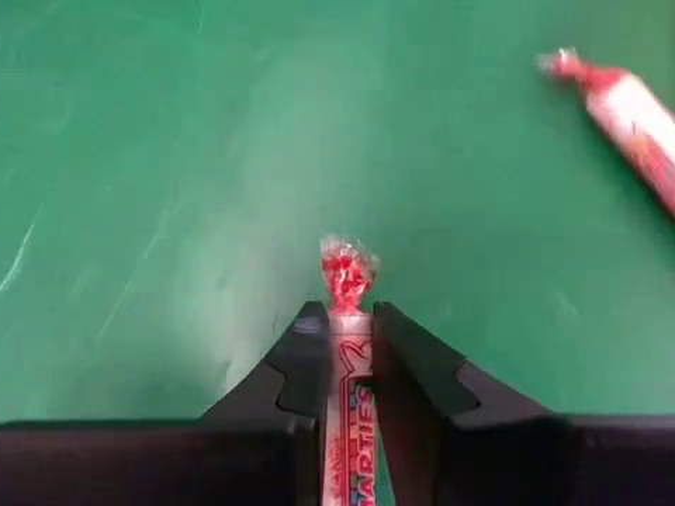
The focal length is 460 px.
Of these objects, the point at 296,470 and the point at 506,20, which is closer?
the point at 296,470

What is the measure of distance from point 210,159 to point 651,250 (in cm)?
11.9

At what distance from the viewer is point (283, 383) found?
67mm

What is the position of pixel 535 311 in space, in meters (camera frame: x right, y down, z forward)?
(0.050, 0.015, 0.119)

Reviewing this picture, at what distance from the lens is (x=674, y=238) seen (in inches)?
4.77

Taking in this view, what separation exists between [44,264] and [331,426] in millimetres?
87

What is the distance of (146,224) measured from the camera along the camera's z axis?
12.1cm

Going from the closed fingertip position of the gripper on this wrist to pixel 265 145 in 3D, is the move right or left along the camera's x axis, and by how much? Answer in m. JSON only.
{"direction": "left", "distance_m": 0.025}

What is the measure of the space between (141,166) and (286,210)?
43 millimetres

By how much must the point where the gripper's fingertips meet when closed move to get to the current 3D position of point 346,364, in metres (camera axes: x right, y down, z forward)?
(-0.003, 0.006, -0.008)

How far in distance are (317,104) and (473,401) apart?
92mm

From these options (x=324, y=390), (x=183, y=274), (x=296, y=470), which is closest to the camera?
(x=296, y=470)

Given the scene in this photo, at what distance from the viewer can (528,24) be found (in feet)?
0.437

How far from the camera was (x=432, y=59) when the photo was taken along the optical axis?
0.131m

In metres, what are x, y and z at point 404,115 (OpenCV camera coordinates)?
(0.018, -0.038, 0.128)

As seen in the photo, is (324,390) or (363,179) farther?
(363,179)

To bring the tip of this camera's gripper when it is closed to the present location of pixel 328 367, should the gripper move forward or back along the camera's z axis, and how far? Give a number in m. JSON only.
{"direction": "back", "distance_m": 0.031}

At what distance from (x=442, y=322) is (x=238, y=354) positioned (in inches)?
2.06

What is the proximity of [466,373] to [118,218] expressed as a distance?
9.8 cm

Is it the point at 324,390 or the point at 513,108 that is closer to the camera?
the point at 324,390

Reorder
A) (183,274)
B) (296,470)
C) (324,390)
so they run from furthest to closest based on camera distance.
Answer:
(183,274) → (324,390) → (296,470)

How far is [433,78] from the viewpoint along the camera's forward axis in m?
0.130

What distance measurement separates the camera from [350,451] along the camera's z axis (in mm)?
99

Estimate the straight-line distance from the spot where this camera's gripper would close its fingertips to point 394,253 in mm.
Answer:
23

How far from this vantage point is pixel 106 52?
13.1 cm

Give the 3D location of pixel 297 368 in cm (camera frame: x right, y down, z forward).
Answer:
(-0.6, 1.8, 7.2)

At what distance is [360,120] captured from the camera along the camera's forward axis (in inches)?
5.00
